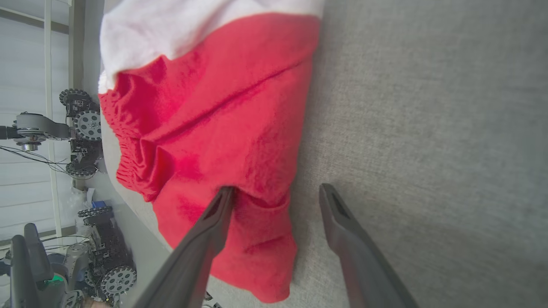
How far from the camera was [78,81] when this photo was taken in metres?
1.622

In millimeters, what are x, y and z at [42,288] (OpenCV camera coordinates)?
(-258, 132, 220)

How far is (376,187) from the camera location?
0.278 feet

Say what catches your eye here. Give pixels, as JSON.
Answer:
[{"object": "red cloth", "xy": [205, 128]}]

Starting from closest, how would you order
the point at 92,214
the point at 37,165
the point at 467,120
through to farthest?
the point at 467,120 → the point at 92,214 → the point at 37,165

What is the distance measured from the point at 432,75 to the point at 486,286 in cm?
7.3

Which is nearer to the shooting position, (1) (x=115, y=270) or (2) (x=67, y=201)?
(1) (x=115, y=270)

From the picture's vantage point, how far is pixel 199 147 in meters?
0.116

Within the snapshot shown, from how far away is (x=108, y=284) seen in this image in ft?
3.873

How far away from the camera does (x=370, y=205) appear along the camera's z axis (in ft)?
0.286

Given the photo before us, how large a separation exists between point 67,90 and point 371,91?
2.072m

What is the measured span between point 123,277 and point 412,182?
1.614 m

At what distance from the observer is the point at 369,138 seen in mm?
85

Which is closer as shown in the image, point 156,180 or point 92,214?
point 156,180

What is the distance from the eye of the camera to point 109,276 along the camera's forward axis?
46.00 inches

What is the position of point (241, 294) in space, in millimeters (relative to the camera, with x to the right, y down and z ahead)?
(-25, 97, 162)

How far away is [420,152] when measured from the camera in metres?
0.074

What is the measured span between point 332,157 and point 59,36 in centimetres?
244.3
